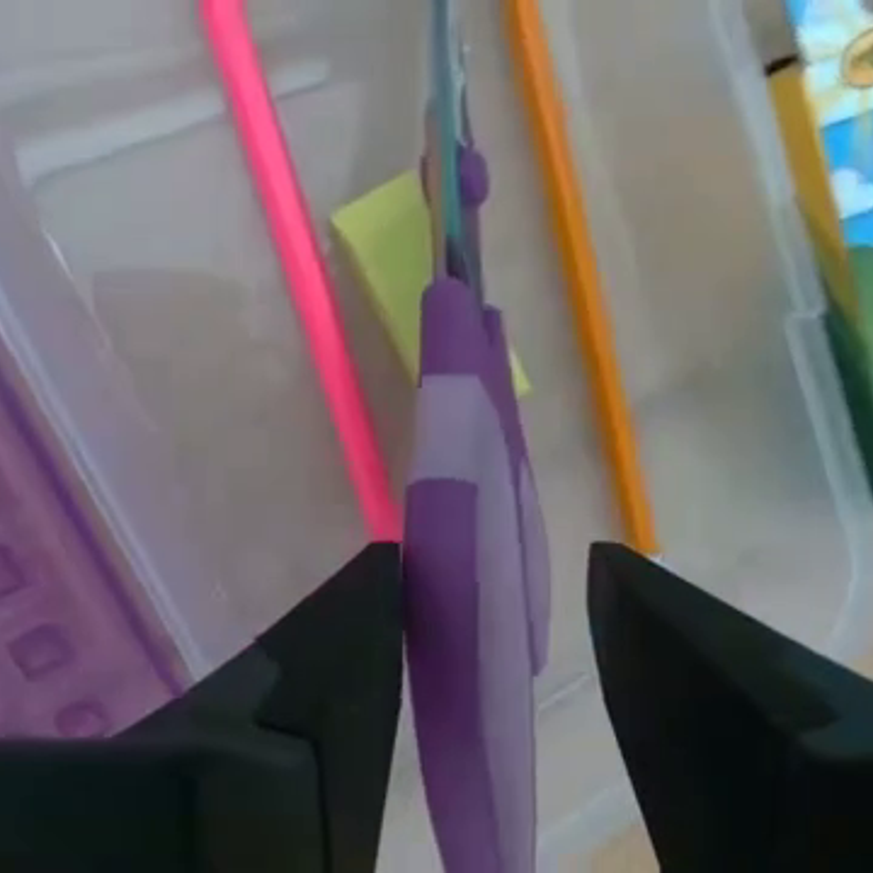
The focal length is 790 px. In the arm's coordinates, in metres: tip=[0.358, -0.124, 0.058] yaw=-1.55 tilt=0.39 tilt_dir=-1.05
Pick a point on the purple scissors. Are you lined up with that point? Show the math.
Purple scissors: pixel (466, 461)
Spot straight below the gripper: (500, 580)
Error right in the picture: about -0.004 m
Error up in the picture: about 0.016 m
Picture right, in the arm's axes = (cos(yaw), sin(yaw)) = (cos(-1.55), sin(-1.55)) = (0.021, -1.000)
Picture up, in the arm's axes = (-sin(yaw), cos(yaw)) = (1.000, 0.021)
Move = error right * picture right + error up * picture up = -0.004 * (0.021, -1.000) + 0.016 * (1.000, 0.021) = (0.016, 0.004) m
New position = tip + move = (0.358, -0.124) + (0.016, 0.004) = (0.374, -0.120) m
Length of the move = sqrt(0.016^2 + 0.004^2) = 0.016 m
Lined up (within 0.02 m)? 0.016 < 0.02, so yes
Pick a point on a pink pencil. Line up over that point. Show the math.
Pink pencil: pixel (294, 255)
Spot straight below the gripper: (500, 580)
Error right in the picture: about -0.018 m
Error up in the picture: about 0.047 m
Picture right, in the arm's axes = (cos(yaw), sin(yaw)) = (cos(-1.55), sin(-1.55)) = (0.021, -1.000)
Picture up, in the arm's axes = (-sin(yaw), cos(yaw)) = (1.000, 0.021)
Move = error right * picture right + error up * picture up = -0.018 * (0.021, -1.000) + 0.047 * (1.000, 0.021) = (0.047, 0.019) m
New position = tip + move = (0.358, -0.124) + (0.047, 0.019) = (0.405, -0.105) m
Length of the move = sqrt(0.047^2 + 0.019^2) = 0.051 m
Already lined up (within 0.02 m)? 0.051 >= 0.02, so no
